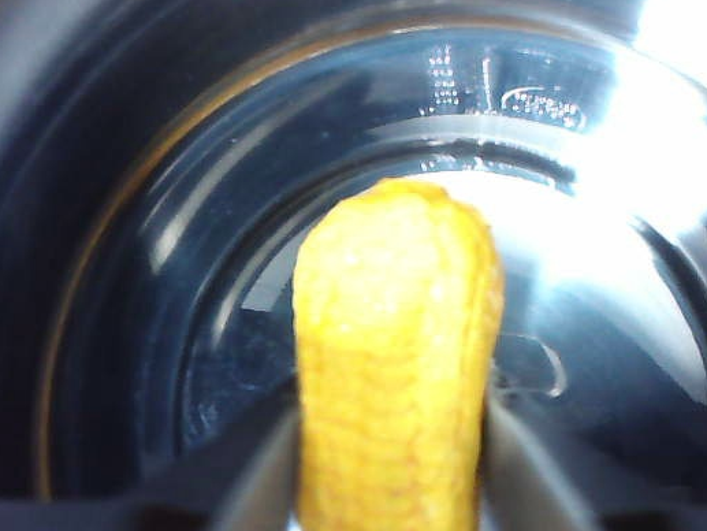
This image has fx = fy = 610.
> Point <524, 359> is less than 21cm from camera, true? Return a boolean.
True
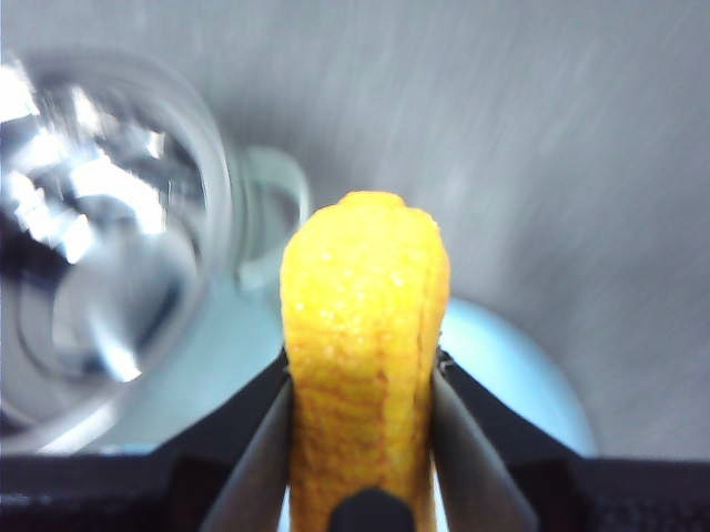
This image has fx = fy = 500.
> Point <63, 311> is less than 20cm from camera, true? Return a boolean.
False
